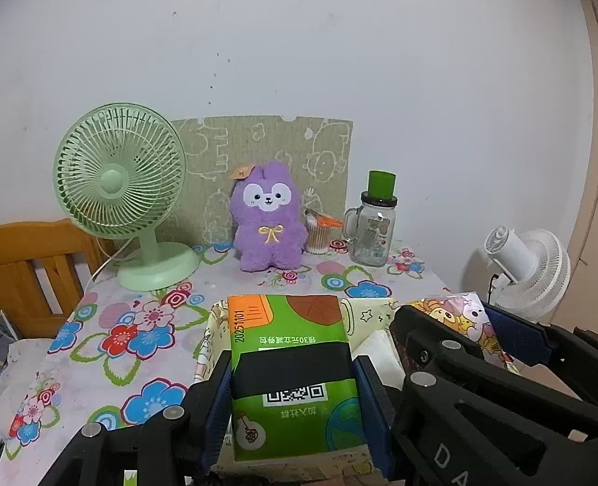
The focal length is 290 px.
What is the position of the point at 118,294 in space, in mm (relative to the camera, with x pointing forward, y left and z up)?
(444, 331, -83)

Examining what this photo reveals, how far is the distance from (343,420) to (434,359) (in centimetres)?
3.8

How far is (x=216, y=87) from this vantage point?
0.52m

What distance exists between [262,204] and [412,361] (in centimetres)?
45.5

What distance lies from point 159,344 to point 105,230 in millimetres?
202

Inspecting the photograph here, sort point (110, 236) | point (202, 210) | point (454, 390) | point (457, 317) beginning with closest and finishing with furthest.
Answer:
point (454, 390) < point (457, 317) < point (110, 236) < point (202, 210)

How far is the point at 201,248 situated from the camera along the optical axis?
623mm

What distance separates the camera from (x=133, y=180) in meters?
0.35

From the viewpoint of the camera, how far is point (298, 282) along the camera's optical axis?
50.8 cm

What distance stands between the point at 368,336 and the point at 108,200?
0.39 m

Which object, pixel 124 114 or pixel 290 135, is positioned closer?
pixel 124 114

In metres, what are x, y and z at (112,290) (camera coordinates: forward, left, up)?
(0.454, 0.352, -0.078)

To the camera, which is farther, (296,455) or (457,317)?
(457,317)

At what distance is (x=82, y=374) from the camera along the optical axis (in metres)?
0.27

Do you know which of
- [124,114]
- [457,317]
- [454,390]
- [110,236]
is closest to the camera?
[454,390]

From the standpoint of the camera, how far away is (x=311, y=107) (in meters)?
0.57

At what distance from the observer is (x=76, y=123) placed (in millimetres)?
292

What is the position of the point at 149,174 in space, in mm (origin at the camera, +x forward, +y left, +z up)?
(362, 209, 104)

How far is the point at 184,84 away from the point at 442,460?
65.2cm

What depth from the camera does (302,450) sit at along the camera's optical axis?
0.251ft

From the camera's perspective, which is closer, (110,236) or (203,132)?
(110,236)

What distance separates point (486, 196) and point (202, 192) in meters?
0.78

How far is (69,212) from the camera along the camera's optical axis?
0.35 meters
